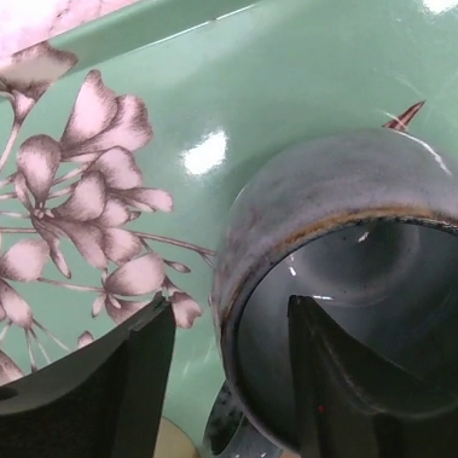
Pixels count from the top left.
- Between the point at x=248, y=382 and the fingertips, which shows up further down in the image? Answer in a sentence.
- In the image, the point at x=248, y=382 appears further down.
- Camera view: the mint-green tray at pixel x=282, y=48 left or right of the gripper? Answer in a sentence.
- Aligning the TCP with the mint-green tray at pixel x=282, y=48 requires a shift to the right.
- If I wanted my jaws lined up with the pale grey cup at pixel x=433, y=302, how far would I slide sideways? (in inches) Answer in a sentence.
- In the left-right direction, the pale grey cup at pixel x=433, y=302 is displaced from the claw by 2.9 inches to the right.
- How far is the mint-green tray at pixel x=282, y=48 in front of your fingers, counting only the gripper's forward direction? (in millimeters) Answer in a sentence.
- In the gripper's forward direction, the gap from the tips to the mint-green tray at pixel x=282, y=48 measures 85 millimeters.
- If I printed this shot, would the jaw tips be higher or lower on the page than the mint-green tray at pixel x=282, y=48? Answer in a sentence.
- In the shot, the jaw tips appear lower than the mint-green tray at pixel x=282, y=48.
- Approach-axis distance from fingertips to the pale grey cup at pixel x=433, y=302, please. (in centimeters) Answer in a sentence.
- Looking down the gripper's axis, the fingertips are behind the pale grey cup at pixel x=433, y=302 by 1.5 centimeters.
